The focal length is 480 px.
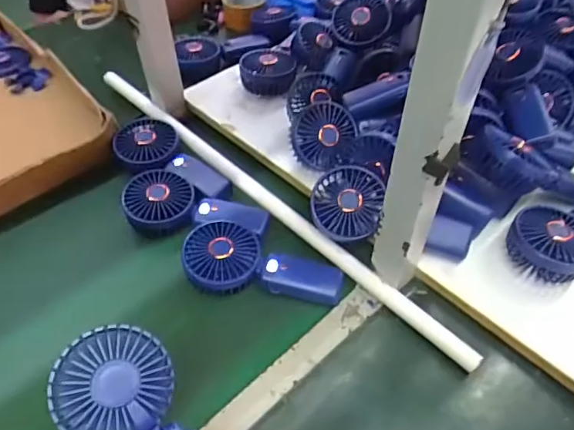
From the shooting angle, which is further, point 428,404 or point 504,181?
point 504,181

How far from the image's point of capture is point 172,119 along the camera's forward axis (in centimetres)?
69.5

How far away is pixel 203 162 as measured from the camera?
0.645 metres

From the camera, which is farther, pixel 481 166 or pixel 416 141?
pixel 481 166

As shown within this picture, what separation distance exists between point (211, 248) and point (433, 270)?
0.837ft

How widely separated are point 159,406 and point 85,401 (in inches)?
1.99

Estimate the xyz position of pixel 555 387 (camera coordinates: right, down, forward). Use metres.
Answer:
(0.265, 0.170, 0.468)

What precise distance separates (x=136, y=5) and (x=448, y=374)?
1.862 feet

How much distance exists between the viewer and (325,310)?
0.527 metres

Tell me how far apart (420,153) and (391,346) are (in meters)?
0.217

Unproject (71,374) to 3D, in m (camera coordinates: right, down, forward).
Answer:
(-0.153, 0.114, 0.340)

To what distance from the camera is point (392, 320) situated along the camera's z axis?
1.650 ft

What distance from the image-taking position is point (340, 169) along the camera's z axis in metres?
0.553

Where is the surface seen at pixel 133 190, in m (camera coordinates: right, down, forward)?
(-0.191, -0.030, 0.598)

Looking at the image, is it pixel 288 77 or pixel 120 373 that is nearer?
pixel 120 373

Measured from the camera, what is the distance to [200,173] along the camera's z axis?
0.639 meters

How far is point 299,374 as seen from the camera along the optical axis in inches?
18.92

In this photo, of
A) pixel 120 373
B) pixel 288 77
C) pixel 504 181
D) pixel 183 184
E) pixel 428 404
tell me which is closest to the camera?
pixel 120 373

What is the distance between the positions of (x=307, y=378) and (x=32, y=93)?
25.45 inches

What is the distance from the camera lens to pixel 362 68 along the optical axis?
67.0cm

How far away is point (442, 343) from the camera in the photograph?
0.484m

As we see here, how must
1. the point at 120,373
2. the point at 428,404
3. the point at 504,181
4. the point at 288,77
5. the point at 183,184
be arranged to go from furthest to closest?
the point at 288,77 → the point at 183,184 → the point at 504,181 → the point at 428,404 → the point at 120,373

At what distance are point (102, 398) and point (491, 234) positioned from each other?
43.0 cm
